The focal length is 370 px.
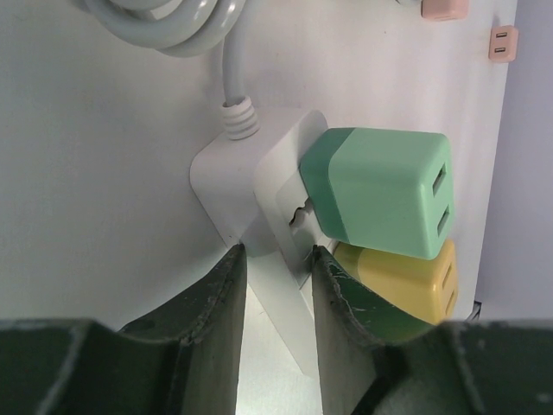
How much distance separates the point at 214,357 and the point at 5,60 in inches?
3.30

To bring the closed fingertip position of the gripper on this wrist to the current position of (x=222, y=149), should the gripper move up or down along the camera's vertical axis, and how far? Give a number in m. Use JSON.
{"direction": "up", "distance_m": 0.038}

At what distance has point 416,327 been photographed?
2.80 inches

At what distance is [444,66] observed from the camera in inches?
13.69

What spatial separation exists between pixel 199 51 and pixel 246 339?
0.13 meters

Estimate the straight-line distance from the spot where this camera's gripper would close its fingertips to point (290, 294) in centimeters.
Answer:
1.7

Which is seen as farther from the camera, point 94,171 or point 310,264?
point 310,264

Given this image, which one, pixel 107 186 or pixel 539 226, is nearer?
pixel 107 186

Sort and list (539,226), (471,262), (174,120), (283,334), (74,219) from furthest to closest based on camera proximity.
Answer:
(539,226) → (471,262) → (283,334) → (174,120) → (74,219)

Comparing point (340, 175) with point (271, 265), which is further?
point (271, 265)

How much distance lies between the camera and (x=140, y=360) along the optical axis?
0.04 meters

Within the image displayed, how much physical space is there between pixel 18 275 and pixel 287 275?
0.276 ft

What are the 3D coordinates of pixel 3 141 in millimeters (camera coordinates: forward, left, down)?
(90, 66, -16)

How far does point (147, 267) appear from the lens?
0.13 metres

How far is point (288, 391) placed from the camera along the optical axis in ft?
0.68

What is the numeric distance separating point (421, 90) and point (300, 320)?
0.23 meters

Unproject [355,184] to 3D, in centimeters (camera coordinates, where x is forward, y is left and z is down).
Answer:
(11.8, -2.5, -0.7)

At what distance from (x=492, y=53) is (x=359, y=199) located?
0.48 m

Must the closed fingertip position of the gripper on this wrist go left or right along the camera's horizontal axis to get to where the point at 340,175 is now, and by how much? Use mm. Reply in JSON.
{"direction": "right", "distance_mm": 19}

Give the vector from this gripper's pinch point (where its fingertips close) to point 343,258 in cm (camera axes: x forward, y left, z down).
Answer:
(0.6, -2.7, 0.3)

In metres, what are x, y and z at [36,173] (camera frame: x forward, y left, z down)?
(0.096, 0.062, -0.009)

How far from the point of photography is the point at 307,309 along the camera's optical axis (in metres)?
0.15

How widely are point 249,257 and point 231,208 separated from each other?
0.088ft

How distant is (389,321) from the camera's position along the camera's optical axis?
7.5 centimetres

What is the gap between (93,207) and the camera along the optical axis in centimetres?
10.9

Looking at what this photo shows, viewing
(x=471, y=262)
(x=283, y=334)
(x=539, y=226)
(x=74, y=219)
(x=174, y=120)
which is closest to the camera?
(x=74, y=219)

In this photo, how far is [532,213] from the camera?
2.076 ft
